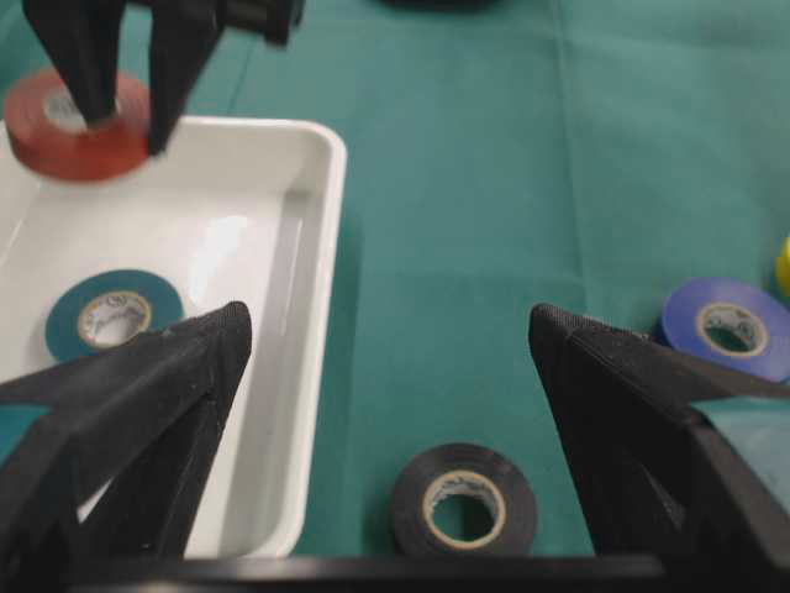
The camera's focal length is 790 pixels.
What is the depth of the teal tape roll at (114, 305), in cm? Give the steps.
Real span ≈ 6.9 cm
Edges: (46, 330), (173, 288)
Apparent span = √((173 - 46)² + (330 - 288)²) = 134 px
Distance from the camera = focal length · real span / apparent span = 790 · 6.9 / 134 = 40.7 cm
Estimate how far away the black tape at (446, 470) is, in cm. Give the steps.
Real span ≈ 6.6 cm
Edges: (391, 501), (534, 498)
Apparent span = √((534 - 391)² + (501 - 498)²) = 143 px
Distance from the camera = focal length · real span / apparent span = 790 · 6.6 / 143 = 36.5 cm
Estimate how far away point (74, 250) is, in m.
0.480
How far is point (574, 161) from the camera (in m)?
0.547
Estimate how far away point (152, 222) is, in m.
0.498
